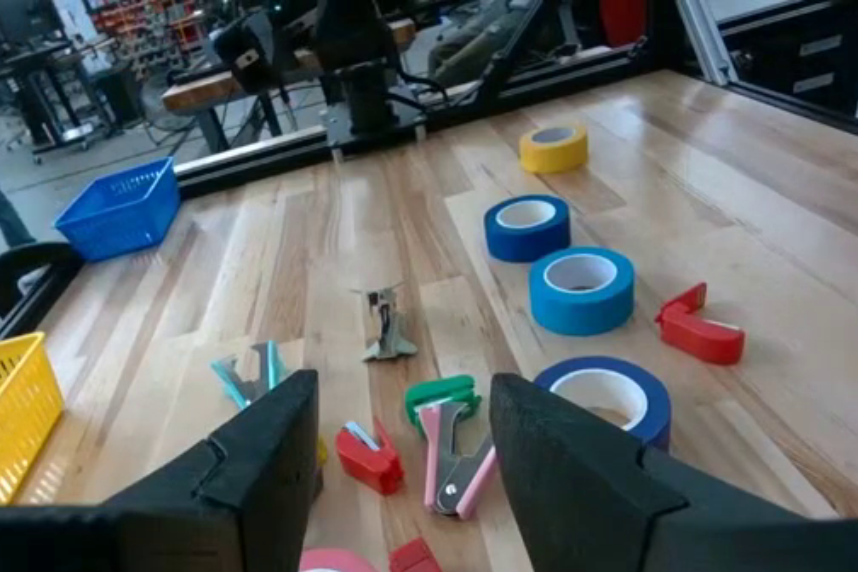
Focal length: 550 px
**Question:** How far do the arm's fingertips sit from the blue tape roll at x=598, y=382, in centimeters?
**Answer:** 19.1 centimeters

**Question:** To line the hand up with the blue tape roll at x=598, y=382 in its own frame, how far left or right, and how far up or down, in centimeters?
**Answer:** right 10.6 centimeters / down 6.8 centimeters

